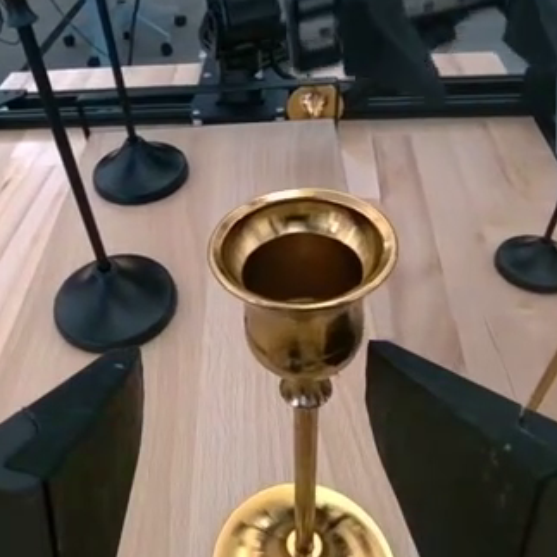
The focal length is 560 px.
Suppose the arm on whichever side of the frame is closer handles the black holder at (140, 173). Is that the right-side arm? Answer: no
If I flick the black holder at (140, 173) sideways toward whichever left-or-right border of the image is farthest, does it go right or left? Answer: right
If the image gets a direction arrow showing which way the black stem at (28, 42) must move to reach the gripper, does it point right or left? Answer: right
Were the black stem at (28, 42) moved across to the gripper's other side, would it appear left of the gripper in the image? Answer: no
